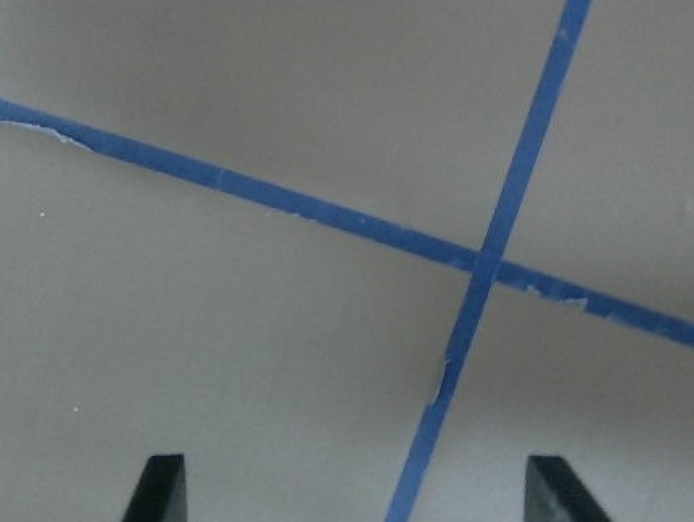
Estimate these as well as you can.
Q: How much is the distance from the spot at (x=311, y=469) to the spot at (x=76, y=29)? (Unit: centimeters) Spell it out.
A: twenty-two centimetres
Q: How far off is the spot at (x=355, y=277) from whoever took this picture? (Unit: centimeters) Spell it out.
A: thirty-three centimetres
Q: I want to know how far the spot at (x=364, y=55) is from the camera. (Unit: centimeters) Spell it out.
A: thirty-one centimetres
Q: Range to the spot at (x=76, y=29)? (Unit: centimeters) Spell it out.
A: thirty centimetres
Q: Where along the depth axis is the spot at (x=289, y=450), counting from the camera? (Unit: centimeters) Spell it out.
A: thirty-three centimetres
Q: Is the spot at (x=311, y=469) less than 81 centimetres from the camera?
A: yes
Q: Estimate how far from the lens the spot at (x=656, y=429) is. (Unit: centimeters) Spell it out.
A: thirty-four centimetres
